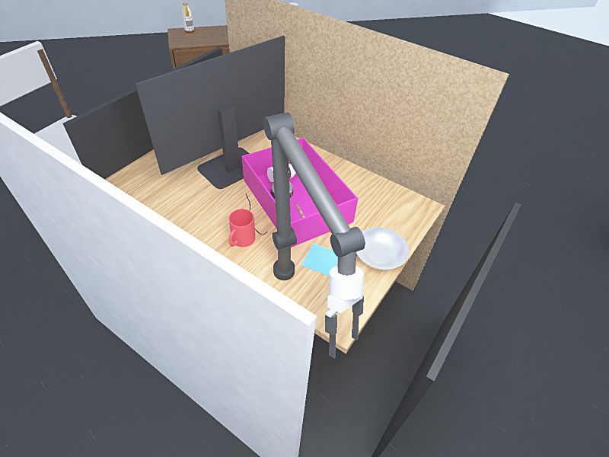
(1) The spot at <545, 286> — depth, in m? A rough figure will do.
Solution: 2.1 m
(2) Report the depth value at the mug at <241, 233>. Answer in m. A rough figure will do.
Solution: 1.3 m
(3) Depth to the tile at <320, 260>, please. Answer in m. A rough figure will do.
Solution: 1.3 m
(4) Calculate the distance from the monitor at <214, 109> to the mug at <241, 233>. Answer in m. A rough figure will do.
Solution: 0.4 m
